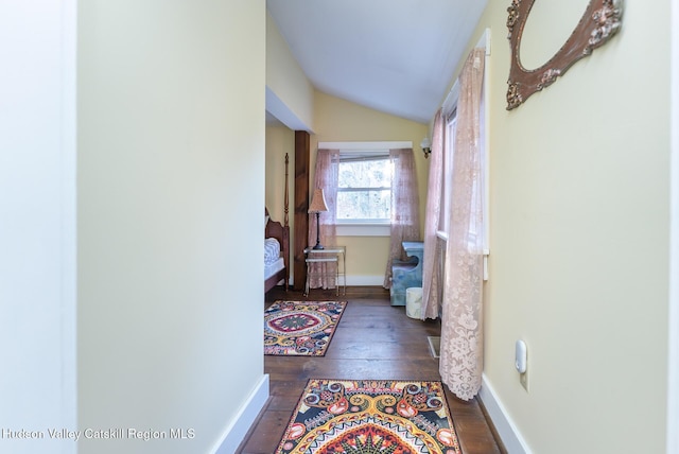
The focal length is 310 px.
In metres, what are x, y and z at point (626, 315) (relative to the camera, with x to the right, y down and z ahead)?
(0.66, 0.20, 0.71)

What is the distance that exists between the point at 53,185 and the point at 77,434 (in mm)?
529

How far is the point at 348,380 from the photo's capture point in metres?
1.90

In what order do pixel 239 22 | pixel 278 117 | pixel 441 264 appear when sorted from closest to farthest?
pixel 239 22 → pixel 441 264 → pixel 278 117

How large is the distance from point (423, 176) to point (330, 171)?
1.23 meters

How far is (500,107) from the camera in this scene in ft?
4.83

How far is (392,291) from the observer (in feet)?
11.2

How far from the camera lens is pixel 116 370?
755mm

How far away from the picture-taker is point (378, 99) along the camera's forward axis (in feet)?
11.8

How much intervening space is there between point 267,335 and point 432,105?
2.78 m

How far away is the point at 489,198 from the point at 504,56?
0.67 m

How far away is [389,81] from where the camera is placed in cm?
297

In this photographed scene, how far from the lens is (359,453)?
1.33m

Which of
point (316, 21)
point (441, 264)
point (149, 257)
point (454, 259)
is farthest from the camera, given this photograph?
point (441, 264)

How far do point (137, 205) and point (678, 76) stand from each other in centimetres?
122

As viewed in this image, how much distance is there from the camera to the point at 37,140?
0.59m

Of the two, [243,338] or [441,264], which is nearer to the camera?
[243,338]

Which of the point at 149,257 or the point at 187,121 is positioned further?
the point at 187,121

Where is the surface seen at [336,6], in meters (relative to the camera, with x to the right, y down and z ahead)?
(-0.02, -1.50, 2.09)

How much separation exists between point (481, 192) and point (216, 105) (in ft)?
4.41

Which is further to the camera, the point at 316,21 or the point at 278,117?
the point at 278,117

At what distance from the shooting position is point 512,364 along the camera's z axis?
1331 mm

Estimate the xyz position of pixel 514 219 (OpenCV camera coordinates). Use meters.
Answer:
(0.76, -0.03, 1.32)
